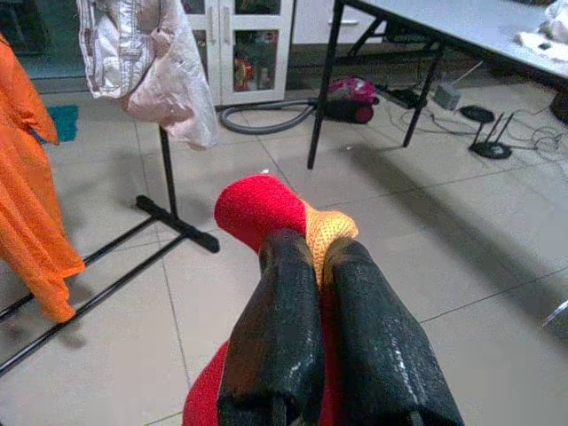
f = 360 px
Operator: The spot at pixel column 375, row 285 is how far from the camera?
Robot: Roughly 0.069 metres from the viewpoint.
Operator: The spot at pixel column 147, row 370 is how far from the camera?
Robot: Roughly 0.828 metres from the viewpoint.
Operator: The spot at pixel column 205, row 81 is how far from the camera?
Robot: Roughly 0.783 metres from the viewpoint.
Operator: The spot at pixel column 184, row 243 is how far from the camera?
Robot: Roughly 1.096 metres from the viewpoint.
